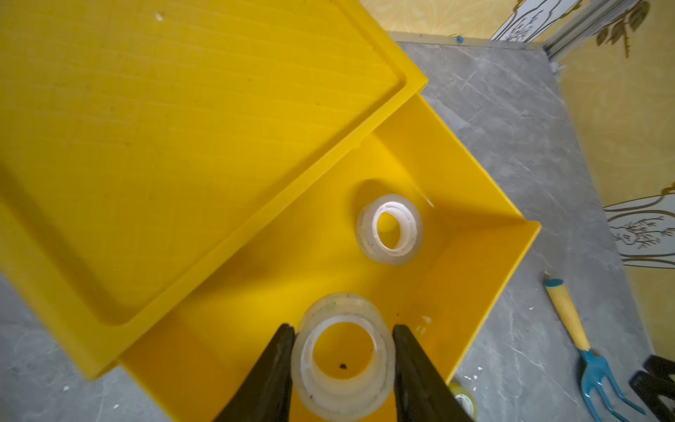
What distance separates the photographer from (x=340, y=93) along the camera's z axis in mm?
121

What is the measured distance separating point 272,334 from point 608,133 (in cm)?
74.1

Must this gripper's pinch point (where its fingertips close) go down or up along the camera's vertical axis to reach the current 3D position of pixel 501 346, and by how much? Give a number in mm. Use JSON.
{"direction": "down", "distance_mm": 147}

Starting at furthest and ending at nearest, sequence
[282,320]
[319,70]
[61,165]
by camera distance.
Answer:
[282,320], [319,70], [61,165]

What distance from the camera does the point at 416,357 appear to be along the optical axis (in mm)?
74

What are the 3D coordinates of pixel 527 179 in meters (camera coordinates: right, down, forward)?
(0.348, -0.043, 0.433)

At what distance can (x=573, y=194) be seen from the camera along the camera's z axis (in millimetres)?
450

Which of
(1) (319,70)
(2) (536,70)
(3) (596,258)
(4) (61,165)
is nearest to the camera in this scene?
(4) (61,165)

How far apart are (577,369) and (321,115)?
543mm

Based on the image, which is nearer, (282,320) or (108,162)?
(108,162)

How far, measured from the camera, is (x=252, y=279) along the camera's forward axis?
6.06 inches

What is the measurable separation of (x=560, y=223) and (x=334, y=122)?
0.52 m

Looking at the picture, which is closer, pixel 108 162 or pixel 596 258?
pixel 108 162

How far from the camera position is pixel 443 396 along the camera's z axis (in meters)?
0.06

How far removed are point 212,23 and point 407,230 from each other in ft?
0.53

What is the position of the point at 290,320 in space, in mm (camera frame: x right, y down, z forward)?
(-32, 72, 156)

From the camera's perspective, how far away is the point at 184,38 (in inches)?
4.24

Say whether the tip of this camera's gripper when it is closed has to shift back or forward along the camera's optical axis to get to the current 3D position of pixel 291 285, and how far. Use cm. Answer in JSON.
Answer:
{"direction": "forward", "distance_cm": 6.5}

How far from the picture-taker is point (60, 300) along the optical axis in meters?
0.08

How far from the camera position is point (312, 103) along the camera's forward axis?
0.12 metres

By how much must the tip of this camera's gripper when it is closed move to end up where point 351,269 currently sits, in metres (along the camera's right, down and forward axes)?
(0.009, -0.006, 0.076)

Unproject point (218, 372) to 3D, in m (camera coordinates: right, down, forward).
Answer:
(-0.065, 0.085, 0.127)

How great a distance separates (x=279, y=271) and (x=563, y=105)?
26.16 inches

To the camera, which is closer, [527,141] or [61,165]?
[61,165]

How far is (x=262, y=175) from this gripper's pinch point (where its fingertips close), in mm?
72

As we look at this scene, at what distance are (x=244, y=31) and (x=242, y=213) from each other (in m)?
0.09

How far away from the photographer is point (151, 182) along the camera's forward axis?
0.304 feet
